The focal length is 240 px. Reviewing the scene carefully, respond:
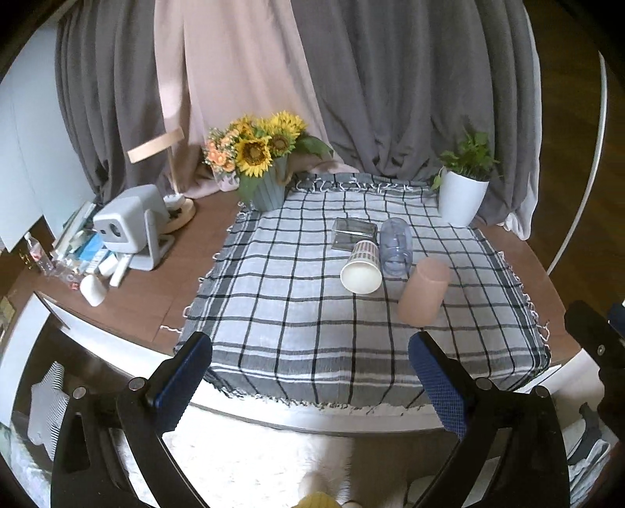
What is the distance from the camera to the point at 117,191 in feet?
2.650

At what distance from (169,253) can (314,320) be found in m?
0.449

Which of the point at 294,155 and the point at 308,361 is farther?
the point at 294,155

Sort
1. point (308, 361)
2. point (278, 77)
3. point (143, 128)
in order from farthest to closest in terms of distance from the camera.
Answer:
1. point (143, 128)
2. point (278, 77)
3. point (308, 361)

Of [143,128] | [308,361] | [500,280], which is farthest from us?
[143,128]

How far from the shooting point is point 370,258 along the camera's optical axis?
1.381ft

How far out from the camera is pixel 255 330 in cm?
39.8

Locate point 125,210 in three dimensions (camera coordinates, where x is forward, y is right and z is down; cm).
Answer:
(41.4, -41.7, -12.2)

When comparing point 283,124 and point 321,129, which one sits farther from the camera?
point 321,129

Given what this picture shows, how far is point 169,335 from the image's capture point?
1.289 feet

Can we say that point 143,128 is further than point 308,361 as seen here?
Yes

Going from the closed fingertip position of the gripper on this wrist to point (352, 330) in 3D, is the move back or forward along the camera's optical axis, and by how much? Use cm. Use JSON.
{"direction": "forward", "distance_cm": 25.7}

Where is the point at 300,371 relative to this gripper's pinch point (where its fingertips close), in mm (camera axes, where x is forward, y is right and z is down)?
(210, -14, 128)

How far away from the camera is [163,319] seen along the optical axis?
0.421 meters

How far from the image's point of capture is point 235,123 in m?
0.495

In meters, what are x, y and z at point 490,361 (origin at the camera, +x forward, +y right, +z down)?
(0.305, 0.312, 0.168)

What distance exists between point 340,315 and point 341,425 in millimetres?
362

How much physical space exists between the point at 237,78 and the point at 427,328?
31.39 inches

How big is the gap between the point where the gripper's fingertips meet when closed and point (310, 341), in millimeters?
263

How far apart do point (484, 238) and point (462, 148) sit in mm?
253

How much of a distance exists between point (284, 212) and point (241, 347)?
0.416m

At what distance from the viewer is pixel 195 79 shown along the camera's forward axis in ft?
1.682

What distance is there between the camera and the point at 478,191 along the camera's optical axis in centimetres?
49.4

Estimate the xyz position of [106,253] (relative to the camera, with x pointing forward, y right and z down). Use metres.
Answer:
(0.560, -0.648, -0.036)

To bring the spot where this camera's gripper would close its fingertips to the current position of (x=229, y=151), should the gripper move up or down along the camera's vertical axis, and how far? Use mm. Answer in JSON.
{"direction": "up", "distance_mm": 289}

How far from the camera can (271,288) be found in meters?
0.466

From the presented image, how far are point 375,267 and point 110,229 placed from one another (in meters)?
0.602
